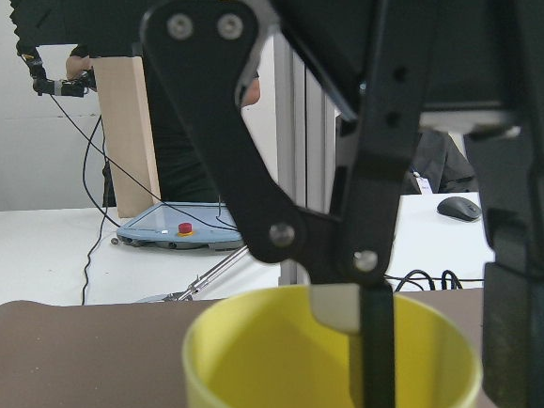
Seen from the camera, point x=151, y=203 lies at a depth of 1161 millimeters.
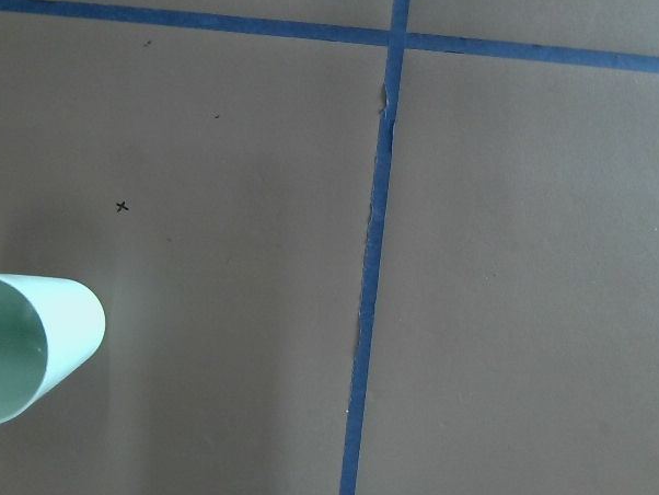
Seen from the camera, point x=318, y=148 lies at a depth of 327 millimeters.
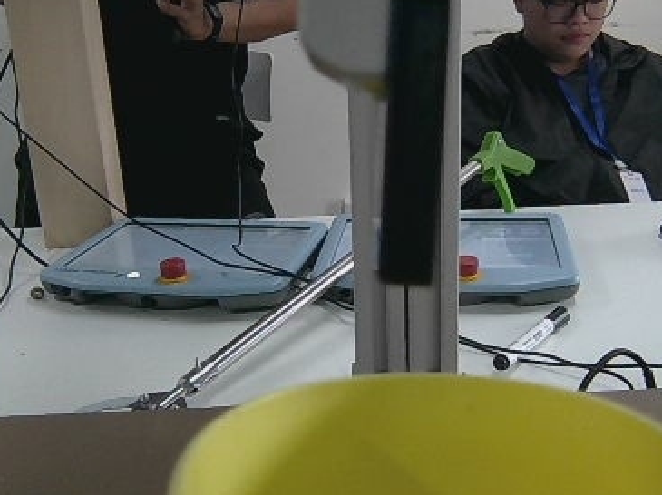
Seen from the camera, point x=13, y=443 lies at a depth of 527 millimeters.
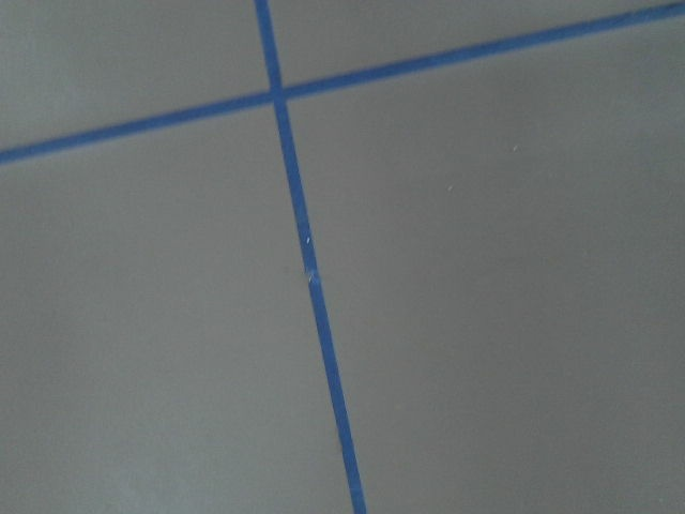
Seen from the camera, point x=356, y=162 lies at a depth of 375 millimeters.
